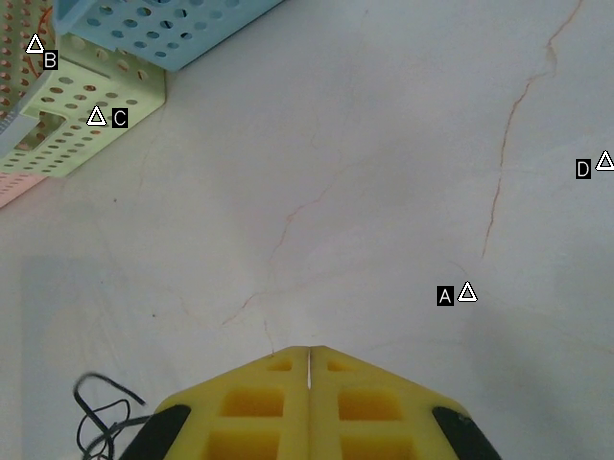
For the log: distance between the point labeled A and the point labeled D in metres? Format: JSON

{"result_m": 0.067}

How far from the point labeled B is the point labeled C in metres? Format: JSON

{"result_m": 0.215}

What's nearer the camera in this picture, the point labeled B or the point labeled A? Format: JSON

{"result": "point labeled A"}

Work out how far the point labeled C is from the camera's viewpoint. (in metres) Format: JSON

{"result_m": 0.295}

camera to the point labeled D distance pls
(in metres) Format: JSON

{"result_m": 0.131}

